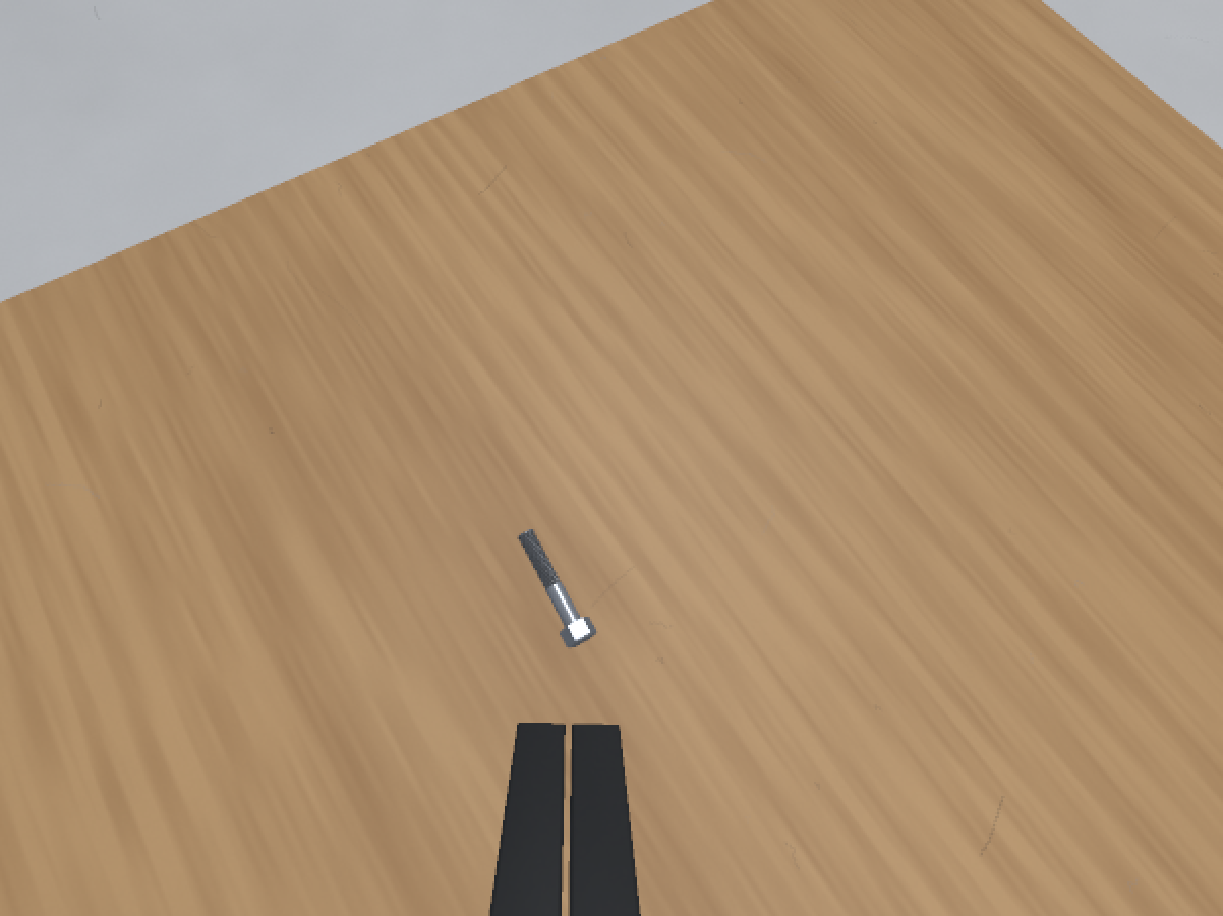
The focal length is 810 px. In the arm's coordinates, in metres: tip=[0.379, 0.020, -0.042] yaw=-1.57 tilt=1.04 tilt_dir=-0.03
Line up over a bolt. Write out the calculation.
Bolt: pixel (556, 593)
Where the gripper would land if lowered vertically: (557, 770)
Gap right in the image ≈ -0.002 m
Gap up in the image ≈ 0.035 m
Image right, in the arm's axes = (cos(yaw), sin(yaw)) = (cos(-1.57), sin(-1.57)) = (0.001, -1.000)
Image up, in the arm's axes = (-sin(yaw), cos(yaw)) = (1.000, 0.001)
Move = gap right · image right + gap up · image up = -0.002 · (0.001, -1.000) + 0.035 · (1.000, 0.001) = (0.035, 0.002) m
Target = tip + move = (0.379, 0.020) + (0.035, 0.002) = (0.414, 0.022) m
Distance to move = √(0.035² + 0.002²) = 0.035 m
Lined up before the move (within 0.02 m)? 0.035 ≥ 0.02, so no
